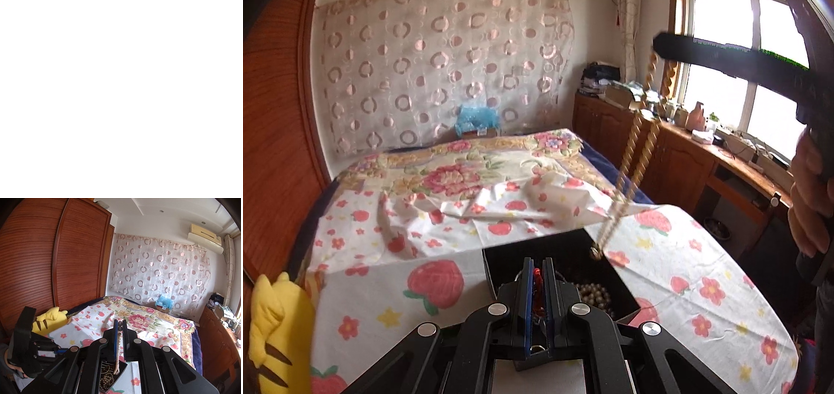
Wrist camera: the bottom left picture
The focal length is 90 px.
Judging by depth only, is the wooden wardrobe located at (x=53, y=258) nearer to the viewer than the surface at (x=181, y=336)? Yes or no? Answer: Yes.
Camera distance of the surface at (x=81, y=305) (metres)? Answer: It's roughly 1.101 metres from the lens.
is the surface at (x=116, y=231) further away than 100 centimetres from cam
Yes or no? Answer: Yes.
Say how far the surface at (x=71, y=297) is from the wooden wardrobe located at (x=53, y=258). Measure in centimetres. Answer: Just about 50.6 centimetres.
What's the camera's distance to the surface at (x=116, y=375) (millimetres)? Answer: Estimated at 231 millimetres.
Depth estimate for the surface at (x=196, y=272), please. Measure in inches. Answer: The camera is 52.6 inches from the surface at (x=196, y=272).
